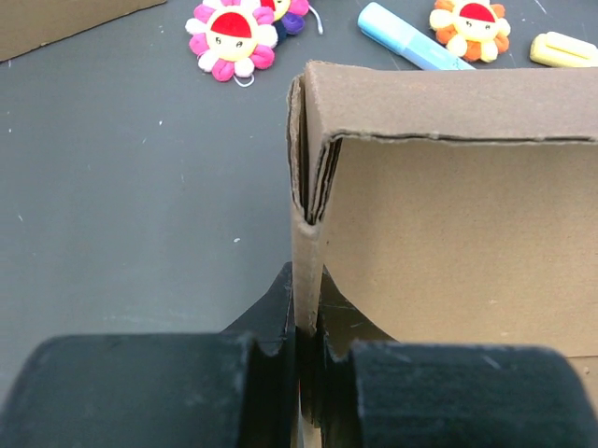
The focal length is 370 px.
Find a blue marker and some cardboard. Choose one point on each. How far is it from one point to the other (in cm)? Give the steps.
Blue marker: pixel (378, 23), depth ≈ 28.5 cm
Cardboard: pixel (34, 23), depth ≈ 26.2 cm
Offset in the image plane ≈ 25.5 cm
Depth offset = 28.5 − 26.2 = 2.3 cm
Total distance = √(offset in the image plane² + depth offset²) = √(25.5² + 2.3²) = 25.6 cm
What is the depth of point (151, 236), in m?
0.242
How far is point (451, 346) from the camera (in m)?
0.033
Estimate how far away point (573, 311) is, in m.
0.197
